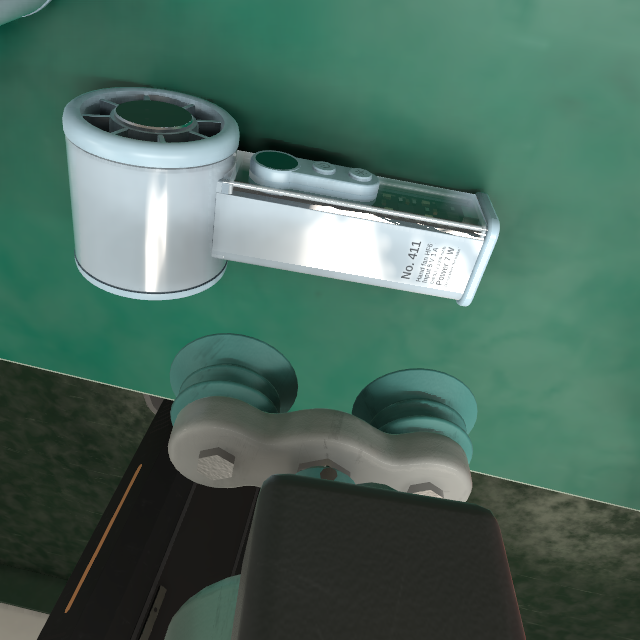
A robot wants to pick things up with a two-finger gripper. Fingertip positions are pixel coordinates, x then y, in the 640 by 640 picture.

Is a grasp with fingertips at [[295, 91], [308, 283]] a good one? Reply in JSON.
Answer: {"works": true}

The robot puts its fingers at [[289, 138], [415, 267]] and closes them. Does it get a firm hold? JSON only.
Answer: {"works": false, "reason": "too_narrow"}

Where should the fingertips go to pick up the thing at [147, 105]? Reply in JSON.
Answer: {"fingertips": [[209, 85], [230, 295]]}

